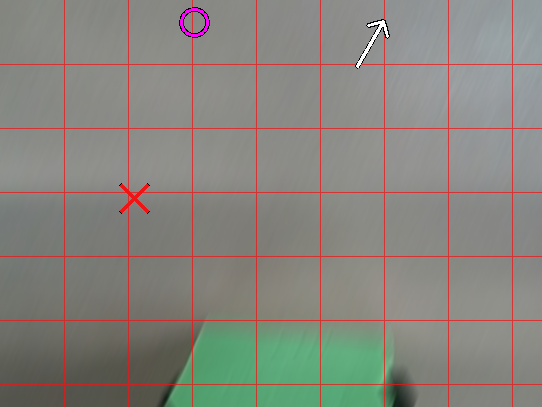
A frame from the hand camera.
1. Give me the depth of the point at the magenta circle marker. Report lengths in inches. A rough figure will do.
7 inches
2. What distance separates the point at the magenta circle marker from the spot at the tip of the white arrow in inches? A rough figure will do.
2 inches
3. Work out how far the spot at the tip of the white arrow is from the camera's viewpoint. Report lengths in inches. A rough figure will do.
6 inches
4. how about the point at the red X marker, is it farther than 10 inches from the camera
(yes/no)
No
